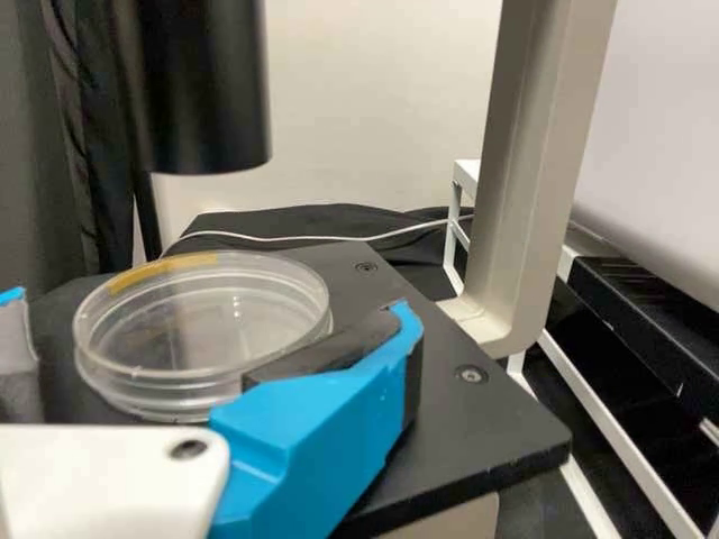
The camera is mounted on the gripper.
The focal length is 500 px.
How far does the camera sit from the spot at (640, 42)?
11 inches
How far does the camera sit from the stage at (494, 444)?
6 inches
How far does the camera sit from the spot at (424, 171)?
35 inches
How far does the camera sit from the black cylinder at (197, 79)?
5 inches
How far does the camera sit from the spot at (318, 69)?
31 inches
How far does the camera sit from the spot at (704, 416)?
9 inches
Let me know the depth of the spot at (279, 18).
30 inches
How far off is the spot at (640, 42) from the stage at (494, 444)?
9 inches
